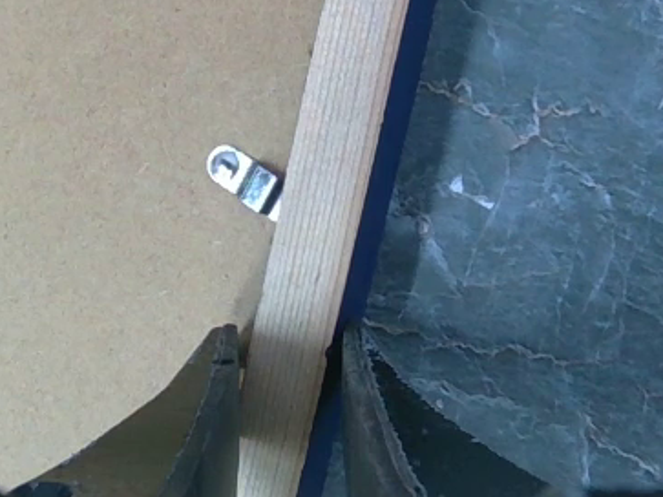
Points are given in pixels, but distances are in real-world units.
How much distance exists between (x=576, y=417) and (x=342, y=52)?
78 millimetres

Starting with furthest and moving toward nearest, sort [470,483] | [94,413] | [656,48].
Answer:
[94,413] > [656,48] > [470,483]

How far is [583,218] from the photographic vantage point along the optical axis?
0.142m

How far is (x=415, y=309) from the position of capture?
0.501 ft

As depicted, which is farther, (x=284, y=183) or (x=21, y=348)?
(x=21, y=348)

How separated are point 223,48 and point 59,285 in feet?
0.201

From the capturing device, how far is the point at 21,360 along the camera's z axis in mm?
170

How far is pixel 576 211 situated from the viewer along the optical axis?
0.468ft

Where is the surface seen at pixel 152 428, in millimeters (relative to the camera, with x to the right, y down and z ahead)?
(-21, 21, 93)

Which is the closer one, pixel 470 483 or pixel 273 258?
pixel 470 483

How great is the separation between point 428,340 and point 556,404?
0.026 meters

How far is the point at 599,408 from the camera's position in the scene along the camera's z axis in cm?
14.4

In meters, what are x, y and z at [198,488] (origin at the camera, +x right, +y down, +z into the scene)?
(-0.013, 0.023, 0.074)

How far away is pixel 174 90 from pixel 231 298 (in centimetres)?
4.3

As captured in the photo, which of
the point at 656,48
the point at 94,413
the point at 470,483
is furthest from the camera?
the point at 94,413

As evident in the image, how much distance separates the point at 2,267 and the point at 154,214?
0.040m

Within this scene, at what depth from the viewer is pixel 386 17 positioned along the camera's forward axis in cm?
13.7

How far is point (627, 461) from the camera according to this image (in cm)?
14.3

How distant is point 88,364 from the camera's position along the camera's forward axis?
16.5 centimetres

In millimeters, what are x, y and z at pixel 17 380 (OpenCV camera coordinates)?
(-69, 29, 170)

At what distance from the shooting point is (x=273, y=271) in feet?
0.468

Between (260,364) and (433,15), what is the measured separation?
0.243 ft
